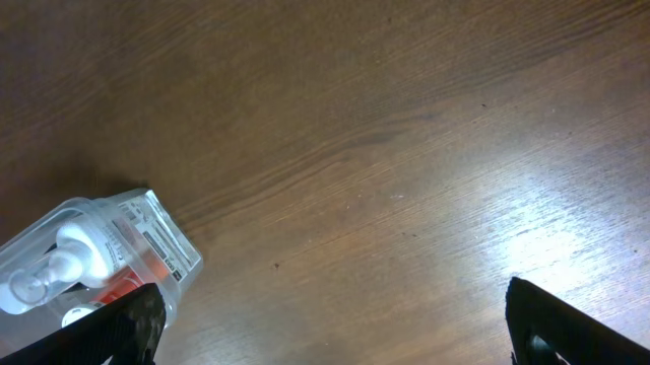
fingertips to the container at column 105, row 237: 24.2 cm
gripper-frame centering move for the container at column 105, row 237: left 17.5 cm; down 7.9 cm
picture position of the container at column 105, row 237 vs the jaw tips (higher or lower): higher
